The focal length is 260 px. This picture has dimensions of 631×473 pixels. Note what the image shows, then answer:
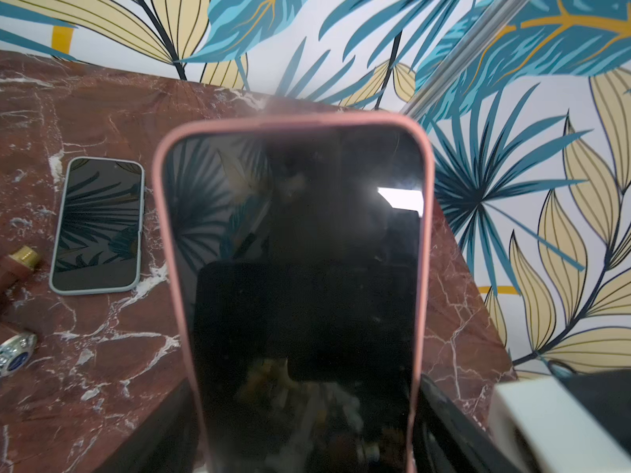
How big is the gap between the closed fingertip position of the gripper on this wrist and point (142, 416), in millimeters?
245

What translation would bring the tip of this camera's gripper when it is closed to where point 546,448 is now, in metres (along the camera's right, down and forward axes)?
(0.072, 0.009, -0.014)

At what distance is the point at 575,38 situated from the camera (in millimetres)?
443

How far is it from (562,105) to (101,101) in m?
0.72

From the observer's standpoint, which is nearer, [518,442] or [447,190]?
[518,442]

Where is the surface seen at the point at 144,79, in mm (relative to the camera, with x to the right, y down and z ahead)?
(-257, -221, 384)

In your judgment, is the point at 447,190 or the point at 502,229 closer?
the point at 502,229

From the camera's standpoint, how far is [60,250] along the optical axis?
255 mm

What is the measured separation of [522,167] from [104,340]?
693 mm

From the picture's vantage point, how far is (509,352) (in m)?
0.57

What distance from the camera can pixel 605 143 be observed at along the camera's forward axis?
1.401 ft

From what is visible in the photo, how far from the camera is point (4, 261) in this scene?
22.2 centimetres

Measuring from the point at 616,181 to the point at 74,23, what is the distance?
0.79 m

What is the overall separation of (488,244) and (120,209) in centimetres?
66.4

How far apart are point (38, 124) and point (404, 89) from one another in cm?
66.7

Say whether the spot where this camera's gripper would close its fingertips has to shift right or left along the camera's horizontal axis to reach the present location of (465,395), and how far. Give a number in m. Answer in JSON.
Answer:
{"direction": "right", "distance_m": 0.239}

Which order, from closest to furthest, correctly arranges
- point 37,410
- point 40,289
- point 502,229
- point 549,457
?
point 549,457 → point 37,410 → point 40,289 → point 502,229

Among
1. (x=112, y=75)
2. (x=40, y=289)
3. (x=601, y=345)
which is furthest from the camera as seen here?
(x=601, y=345)

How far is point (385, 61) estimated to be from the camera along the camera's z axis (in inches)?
21.61

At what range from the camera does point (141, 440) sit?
62 millimetres

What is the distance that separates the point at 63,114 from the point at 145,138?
0.09m

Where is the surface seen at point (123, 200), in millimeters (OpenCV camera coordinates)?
(-224, -39, 298)

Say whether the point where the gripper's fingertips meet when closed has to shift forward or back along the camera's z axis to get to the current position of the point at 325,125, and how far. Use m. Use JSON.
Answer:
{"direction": "back", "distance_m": 0.029}

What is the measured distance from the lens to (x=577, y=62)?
44.4 centimetres

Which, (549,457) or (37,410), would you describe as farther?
(37,410)

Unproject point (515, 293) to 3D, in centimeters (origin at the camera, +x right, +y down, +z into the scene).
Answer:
(40.2, 10.8, 55.4)

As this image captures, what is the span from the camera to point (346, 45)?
48.8 centimetres
